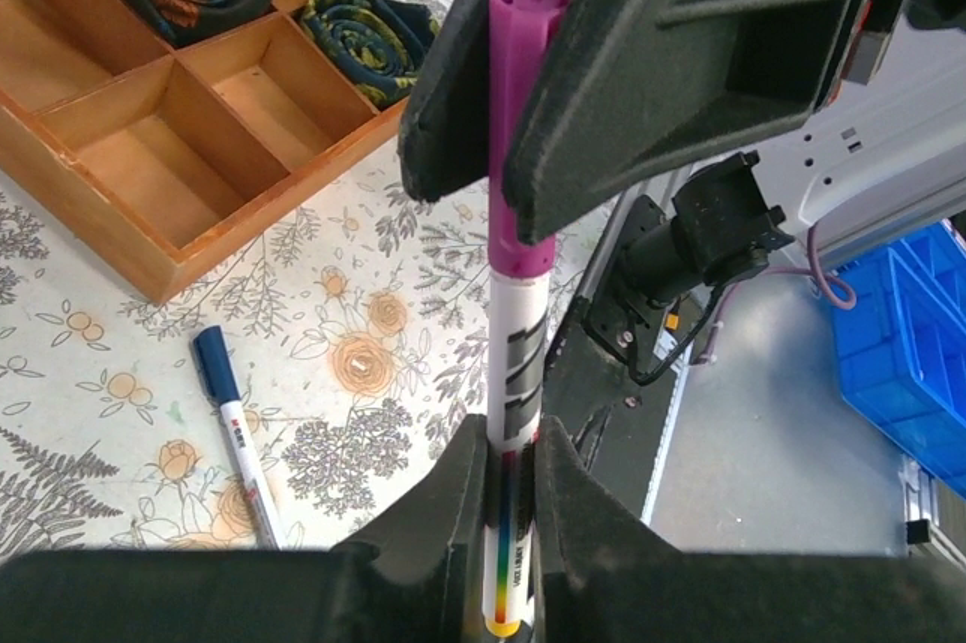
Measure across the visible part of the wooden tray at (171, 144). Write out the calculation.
Actual span ≈ 14.1 cm
Edges: (143, 23), (143, 293)
Apparent span = 293 − 23 = 270 px
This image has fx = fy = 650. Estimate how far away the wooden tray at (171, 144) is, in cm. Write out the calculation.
Distance from the camera = focal length × actual span / apparent span = 650 × 14.1 / 270 = 33.9 cm
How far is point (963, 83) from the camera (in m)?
0.397
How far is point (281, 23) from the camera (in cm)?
39.5
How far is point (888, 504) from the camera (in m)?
0.743
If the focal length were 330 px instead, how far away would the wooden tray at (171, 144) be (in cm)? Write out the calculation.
Distance from the camera = focal length × actual span / apparent span = 330 × 14.1 / 270 = 17.2 cm
